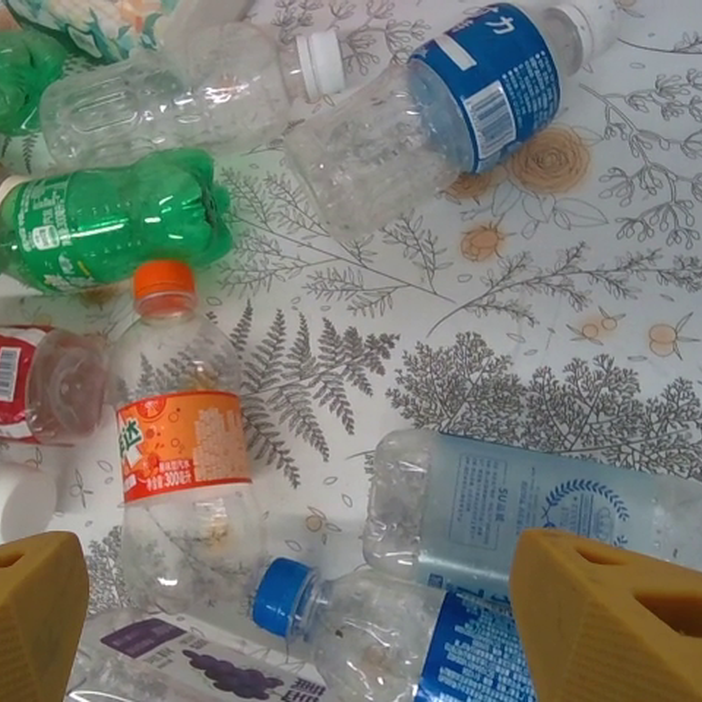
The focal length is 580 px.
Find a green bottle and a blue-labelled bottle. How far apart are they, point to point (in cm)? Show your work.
Green bottle: pixel (78, 230), depth ~ 28.1 cm
Blue-labelled bottle: pixel (480, 88), depth ~ 24.7 cm
Gap in the image plane ~ 19.4 cm
Depth gap = 28.1 - 24.7 = 3.4 cm
Distance = sqrt(gap in the image plane**2 + depth gap**2) = sqrt(19.4**2 + 3.4**2) = 19.7 cm
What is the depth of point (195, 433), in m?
0.243
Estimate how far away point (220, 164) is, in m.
0.341
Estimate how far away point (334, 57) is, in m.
0.289
